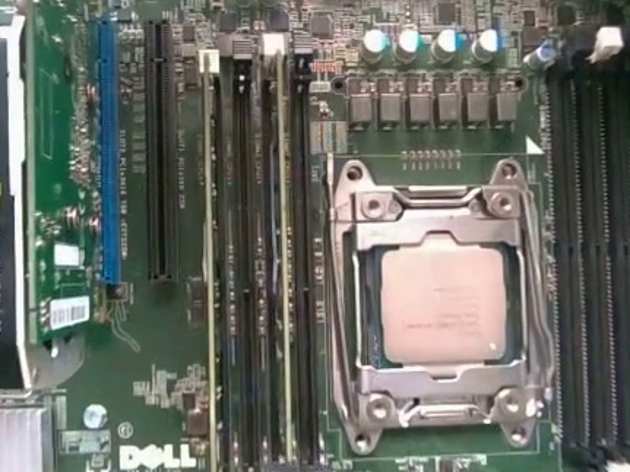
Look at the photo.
the spot at pixel (x=586, y=443) z-depth - 209 mm
green motherboard (x, y) - (x=165, y=408)
the silver processor socket at (x=442, y=295) distance from viewpoint - 203 mm
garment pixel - not found
